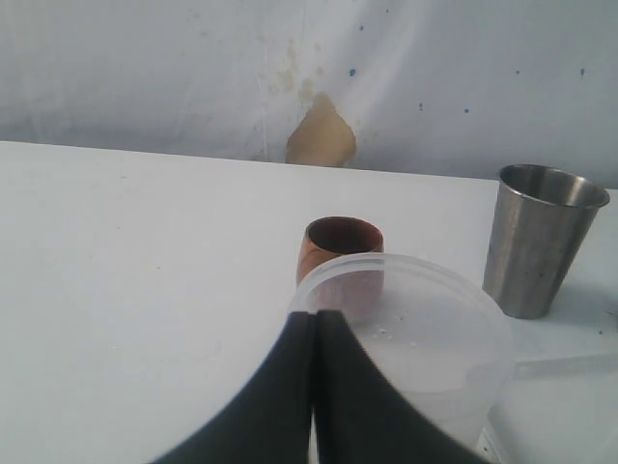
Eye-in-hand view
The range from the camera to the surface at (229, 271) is 488 mm.
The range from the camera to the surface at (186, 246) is 525 mm.
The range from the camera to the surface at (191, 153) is 816 mm.
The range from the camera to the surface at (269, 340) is 401 mm.
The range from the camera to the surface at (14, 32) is 740 mm.
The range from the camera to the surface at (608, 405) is 357 mm.
